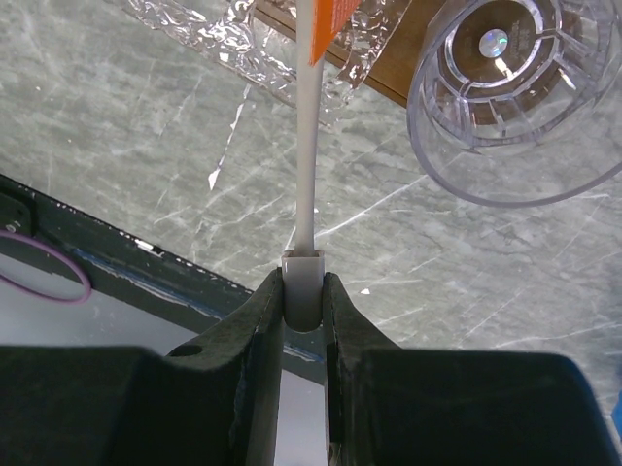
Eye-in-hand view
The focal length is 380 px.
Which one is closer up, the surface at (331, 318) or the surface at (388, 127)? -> the surface at (331, 318)
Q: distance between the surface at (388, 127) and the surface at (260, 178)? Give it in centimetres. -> 11 centimetres
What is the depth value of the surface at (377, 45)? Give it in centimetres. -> 13 centimetres
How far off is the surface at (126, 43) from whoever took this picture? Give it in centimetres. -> 26 centimetres
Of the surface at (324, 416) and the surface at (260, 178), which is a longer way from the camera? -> the surface at (324, 416)
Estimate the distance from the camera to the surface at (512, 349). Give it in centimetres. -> 40 centimetres
